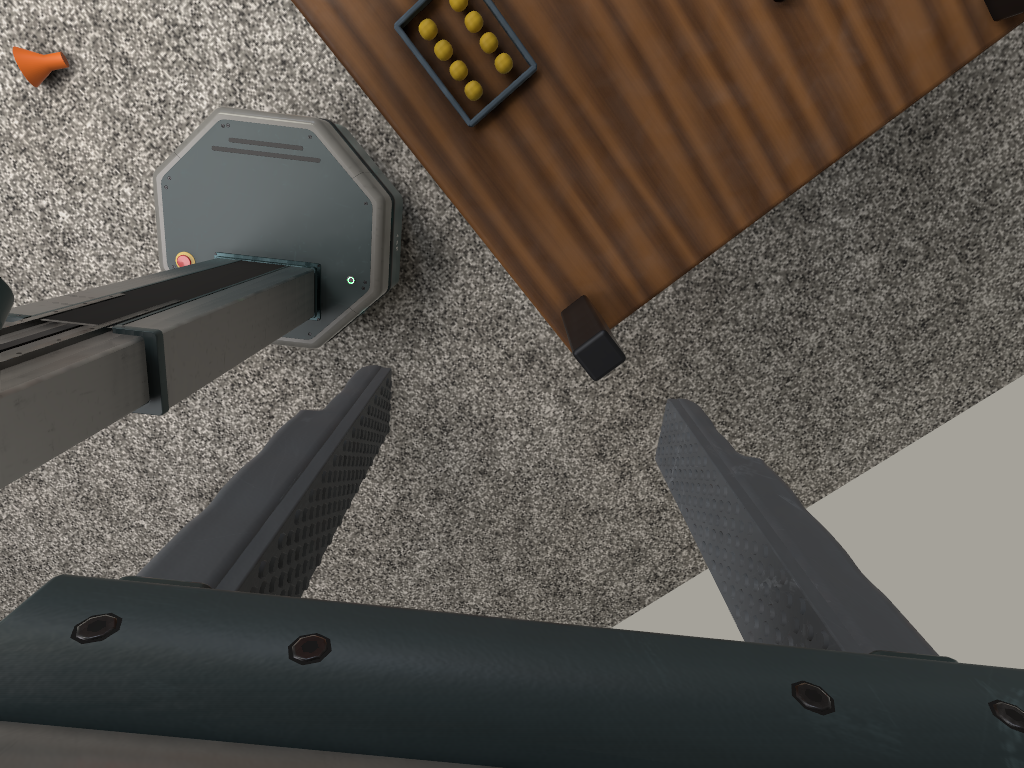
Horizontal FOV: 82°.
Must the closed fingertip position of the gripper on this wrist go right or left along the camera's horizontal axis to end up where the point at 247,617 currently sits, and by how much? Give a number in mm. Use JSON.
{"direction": "left", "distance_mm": 37}

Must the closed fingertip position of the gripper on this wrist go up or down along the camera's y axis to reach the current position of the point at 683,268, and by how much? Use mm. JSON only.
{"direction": "up", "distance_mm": 188}

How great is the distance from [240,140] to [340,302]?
1.377 feet

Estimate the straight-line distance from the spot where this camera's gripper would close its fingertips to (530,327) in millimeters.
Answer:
1551

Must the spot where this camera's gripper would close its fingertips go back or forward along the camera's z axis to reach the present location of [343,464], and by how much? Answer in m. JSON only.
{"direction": "back", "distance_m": 0.059}

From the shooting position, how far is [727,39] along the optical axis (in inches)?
31.92

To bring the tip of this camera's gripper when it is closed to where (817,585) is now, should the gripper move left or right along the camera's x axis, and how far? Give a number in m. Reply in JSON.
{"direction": "right", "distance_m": 0.051}

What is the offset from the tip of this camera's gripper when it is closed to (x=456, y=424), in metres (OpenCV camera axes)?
(-0.178, 0.116, 1.643)

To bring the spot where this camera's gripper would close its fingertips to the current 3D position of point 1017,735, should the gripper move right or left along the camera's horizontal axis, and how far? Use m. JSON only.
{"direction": "right", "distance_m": 0.052}

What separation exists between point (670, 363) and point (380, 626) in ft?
5.827

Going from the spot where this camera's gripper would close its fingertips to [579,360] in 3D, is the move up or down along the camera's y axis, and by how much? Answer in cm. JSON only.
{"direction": "up", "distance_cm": 3.9}

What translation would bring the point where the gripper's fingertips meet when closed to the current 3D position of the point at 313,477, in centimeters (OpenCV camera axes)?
(-4.7, 0.9, -8.1)

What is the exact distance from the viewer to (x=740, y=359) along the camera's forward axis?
176.9 cm

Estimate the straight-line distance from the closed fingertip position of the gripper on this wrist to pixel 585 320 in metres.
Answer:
0.600

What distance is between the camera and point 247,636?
6.8 cm

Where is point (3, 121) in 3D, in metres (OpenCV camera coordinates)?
(-1.363, -0.704, 1.588)

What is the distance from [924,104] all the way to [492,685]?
77.84 inches

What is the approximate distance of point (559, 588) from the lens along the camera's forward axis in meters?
2.042

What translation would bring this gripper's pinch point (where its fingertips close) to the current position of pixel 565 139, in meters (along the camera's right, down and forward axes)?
(0.072, -0.363, 0.647)

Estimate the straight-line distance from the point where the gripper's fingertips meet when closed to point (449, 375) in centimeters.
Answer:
160.4
